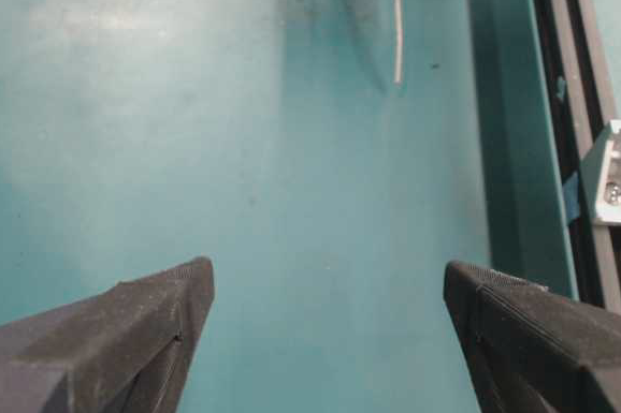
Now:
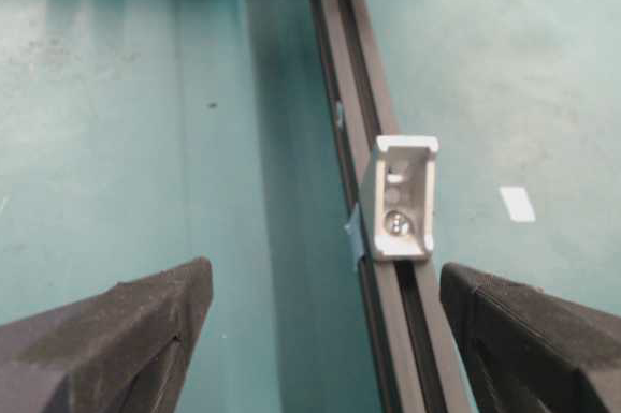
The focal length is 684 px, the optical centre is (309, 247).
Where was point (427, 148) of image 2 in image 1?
out of view
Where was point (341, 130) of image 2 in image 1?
[560, 102]
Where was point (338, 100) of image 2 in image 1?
[561, 76]
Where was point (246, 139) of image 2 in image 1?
[465, 101]
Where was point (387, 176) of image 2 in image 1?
[611, 153]
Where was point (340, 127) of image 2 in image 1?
[559, 99]
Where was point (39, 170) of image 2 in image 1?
[293, 117]
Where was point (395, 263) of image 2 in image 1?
[610, 228]
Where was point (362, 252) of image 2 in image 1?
[577, 214]
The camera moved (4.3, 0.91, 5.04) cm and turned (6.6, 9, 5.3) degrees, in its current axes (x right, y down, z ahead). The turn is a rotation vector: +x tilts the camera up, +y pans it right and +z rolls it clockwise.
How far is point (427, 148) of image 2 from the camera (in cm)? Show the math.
Same point in image 1: out of view, so can't triangulate
Estimated depth: about 20.6 cm
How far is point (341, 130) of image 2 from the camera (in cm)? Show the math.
Same point in image 1: (560, 102)
Lens distortion: small
Corrected for the turn = (560, 102) rotated by (-6.6, -9, -5.3) degrees = (431, 171)
Disparity in x = 431 - 341 = 90 px
Pixels from centre = 431 - 309 = 122 px
Depth = (focal length * move right - pixels from centre * move ahead) / disparity = (684 * 4.3 - 122 * 5.04) / 90 = (2941.2 - 614.88) / 90 = 2326.32 / 90 = 25.8 cm
